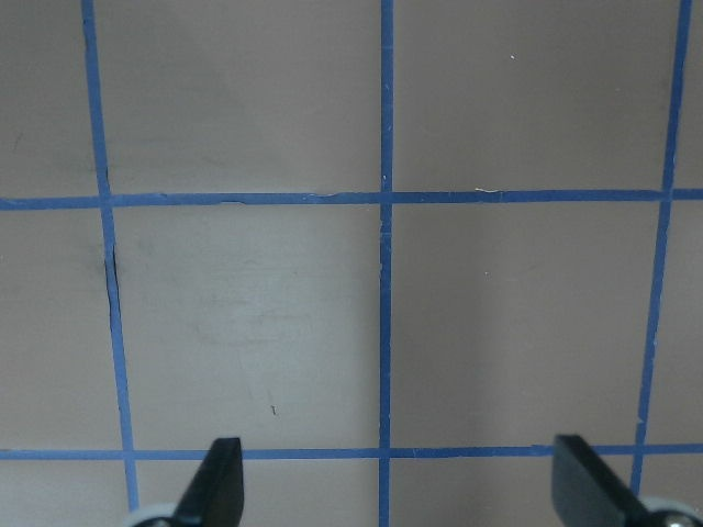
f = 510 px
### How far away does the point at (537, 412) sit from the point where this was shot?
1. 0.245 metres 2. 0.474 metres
2

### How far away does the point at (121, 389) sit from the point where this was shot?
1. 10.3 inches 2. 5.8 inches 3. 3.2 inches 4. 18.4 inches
4

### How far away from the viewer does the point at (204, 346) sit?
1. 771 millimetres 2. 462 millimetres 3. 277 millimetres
2

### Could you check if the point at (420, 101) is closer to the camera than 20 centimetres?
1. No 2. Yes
1

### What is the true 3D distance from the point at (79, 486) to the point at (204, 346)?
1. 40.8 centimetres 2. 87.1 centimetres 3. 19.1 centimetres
3

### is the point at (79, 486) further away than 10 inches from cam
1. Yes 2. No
1

